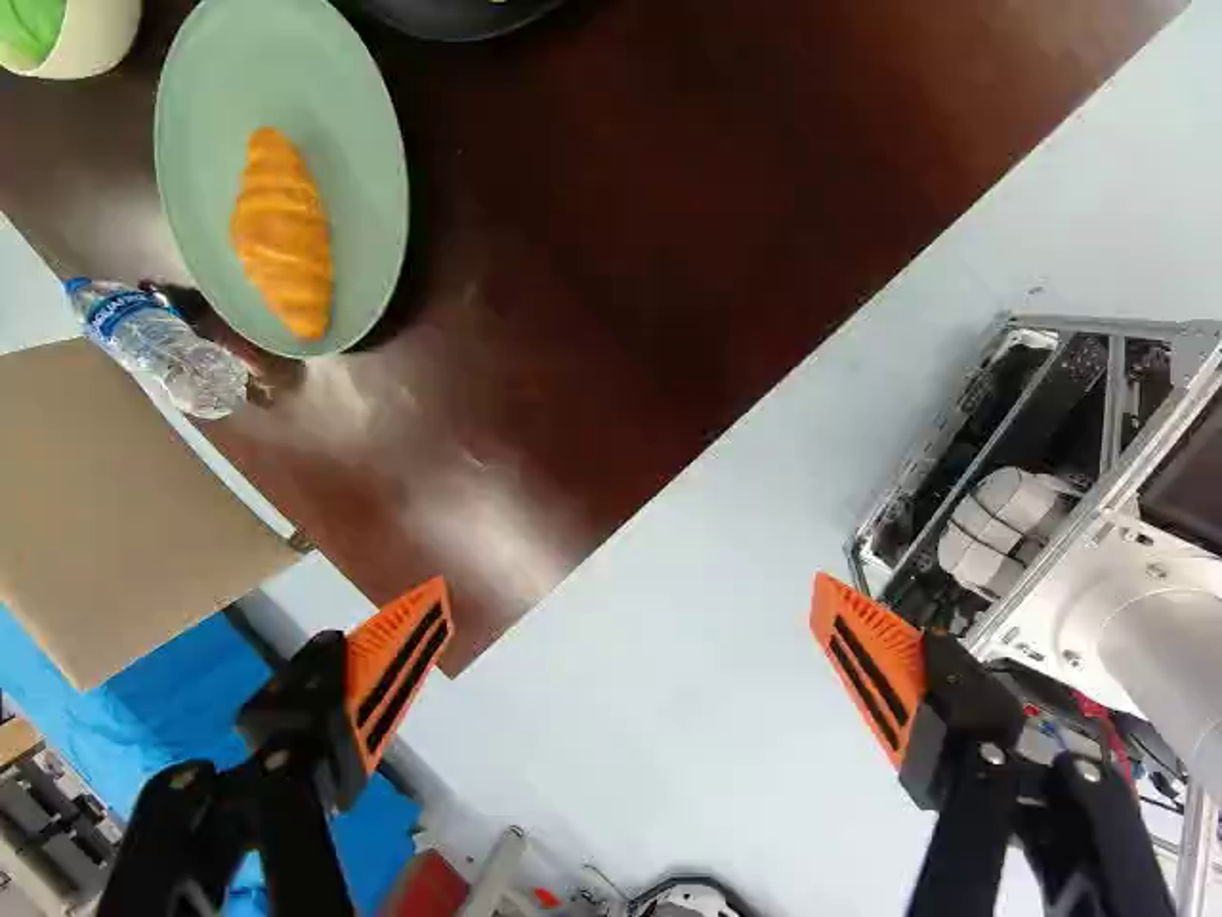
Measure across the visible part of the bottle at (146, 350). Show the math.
Real size: about 6.3 cm
Endpoints: (130, 372), (174, 314)
Size in pixels = sqrt((174 - 130)^2 + (372 - 314)^2) = 73 px
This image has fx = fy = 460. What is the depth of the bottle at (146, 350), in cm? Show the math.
Distance = focal length * real size / size in pixels = 460 * 6.3 / 73 = 39.7 cm
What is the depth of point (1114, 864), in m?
0.080
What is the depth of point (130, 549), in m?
0.623
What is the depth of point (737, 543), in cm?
112.0
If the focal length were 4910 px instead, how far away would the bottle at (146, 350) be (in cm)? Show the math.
Distance = focal length * real size / size in pixels = 4910 * 6.3 / 73 = 423.7 cm
